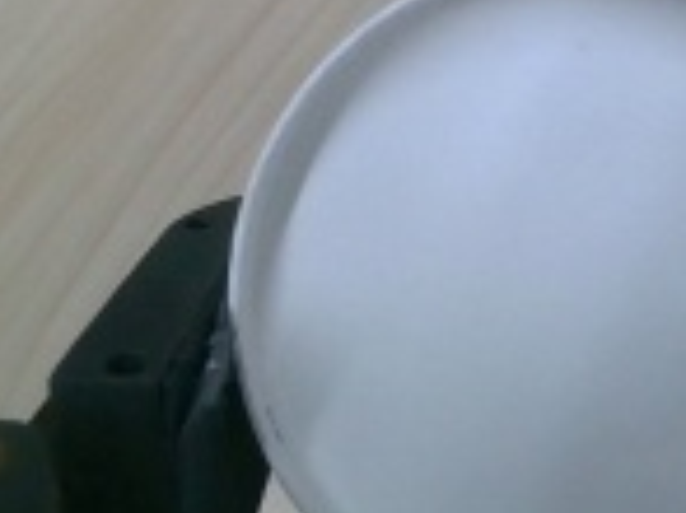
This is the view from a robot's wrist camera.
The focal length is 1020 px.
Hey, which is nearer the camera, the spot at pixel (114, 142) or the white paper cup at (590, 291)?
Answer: The white paper cup at (590, 291).
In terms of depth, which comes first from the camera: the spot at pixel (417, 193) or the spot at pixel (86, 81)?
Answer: The spot at pixel (417, 193).
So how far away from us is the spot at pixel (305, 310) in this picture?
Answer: Approximately 8.5 cm.
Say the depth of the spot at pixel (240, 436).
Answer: Approximately 8.6 cm.
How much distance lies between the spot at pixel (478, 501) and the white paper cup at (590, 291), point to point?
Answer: Approximately 1.9 cm.
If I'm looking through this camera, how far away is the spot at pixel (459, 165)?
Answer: Approximately 8.4 cm.
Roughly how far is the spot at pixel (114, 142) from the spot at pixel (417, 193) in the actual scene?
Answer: Approximately 26.9 cm.
